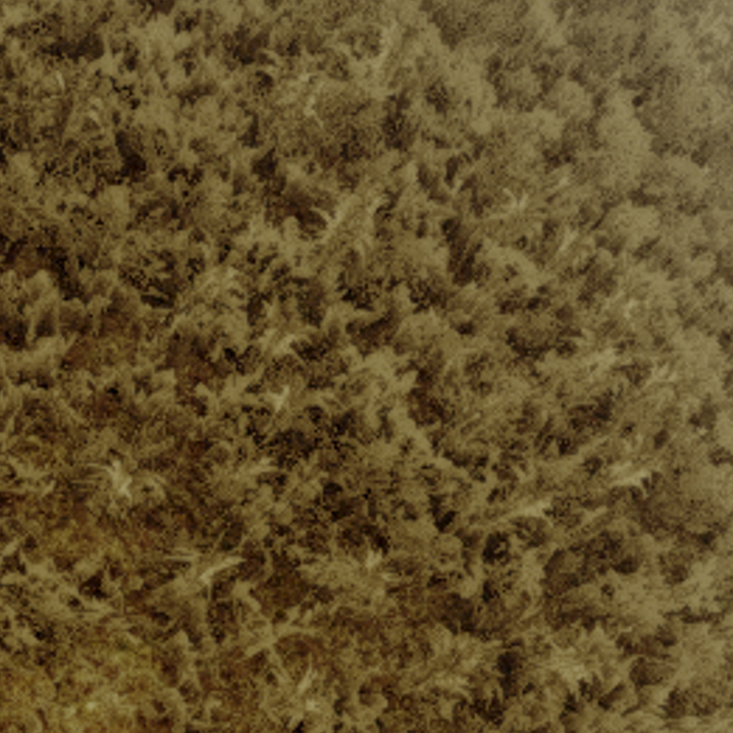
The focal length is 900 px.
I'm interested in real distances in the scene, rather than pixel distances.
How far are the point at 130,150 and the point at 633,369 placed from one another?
12.8 ft

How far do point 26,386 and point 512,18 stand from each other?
4845 mm

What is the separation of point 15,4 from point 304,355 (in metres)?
2.64

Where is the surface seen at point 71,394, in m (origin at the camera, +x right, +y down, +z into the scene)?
(-1.65, 0.21, 5.18)

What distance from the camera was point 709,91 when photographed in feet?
27.8

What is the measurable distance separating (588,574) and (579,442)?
1.00 metres

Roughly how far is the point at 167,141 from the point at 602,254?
3480mm

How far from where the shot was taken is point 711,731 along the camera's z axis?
19.0 feet

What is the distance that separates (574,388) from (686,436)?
1.12m

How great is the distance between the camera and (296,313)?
19.8 feet

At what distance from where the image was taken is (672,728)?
5.83 meters

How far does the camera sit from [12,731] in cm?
431

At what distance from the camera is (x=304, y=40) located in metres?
6.59

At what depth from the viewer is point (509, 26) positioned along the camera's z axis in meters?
7.76

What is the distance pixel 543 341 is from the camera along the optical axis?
6876mm

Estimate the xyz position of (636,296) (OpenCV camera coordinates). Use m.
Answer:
(2.11, -0.47, 7.24)

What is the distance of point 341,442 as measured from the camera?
5380mm

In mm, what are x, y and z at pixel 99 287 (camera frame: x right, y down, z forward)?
(-1552, -394, 5535)
